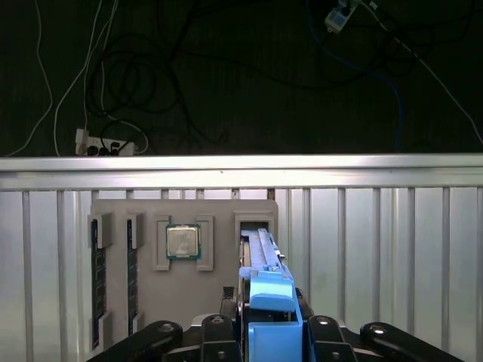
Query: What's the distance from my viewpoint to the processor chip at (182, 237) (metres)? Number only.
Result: 0.316
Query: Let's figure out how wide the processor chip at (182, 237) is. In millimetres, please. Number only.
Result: 35
